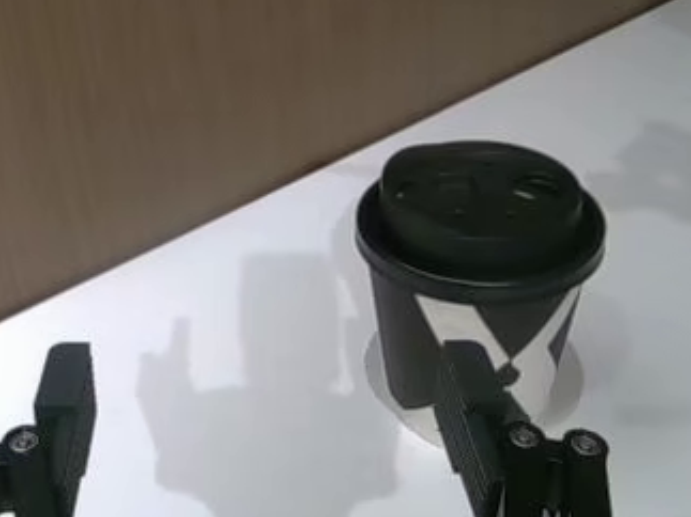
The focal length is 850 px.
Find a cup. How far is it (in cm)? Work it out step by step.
Location: (478, 233)
Edge pixels: (372, 271), (581, 282)
Apparent size = √((581 - 372)² + (282 - 271)²) = 209 px
True size ≈ 6.9 cm
Distance from the camera = focal length · true size / apparent size = 850 · 6.9 / 209 = 28.1 cm
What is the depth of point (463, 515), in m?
0.308
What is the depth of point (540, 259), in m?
0.277
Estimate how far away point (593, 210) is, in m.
0.291
